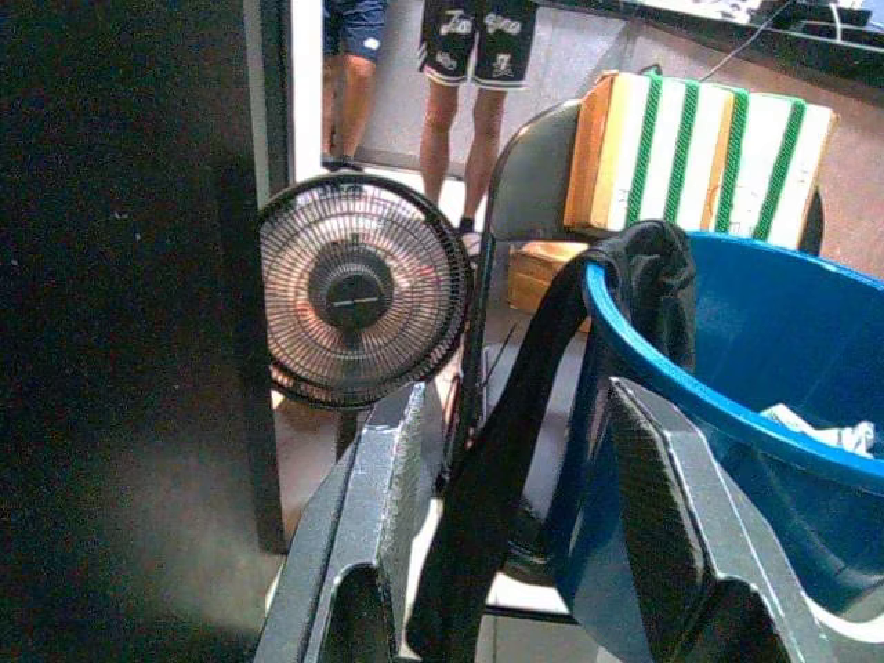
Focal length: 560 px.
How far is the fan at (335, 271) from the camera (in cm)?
73.9
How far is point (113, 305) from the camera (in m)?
0.33
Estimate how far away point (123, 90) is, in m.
0.31
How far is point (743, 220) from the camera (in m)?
0.57
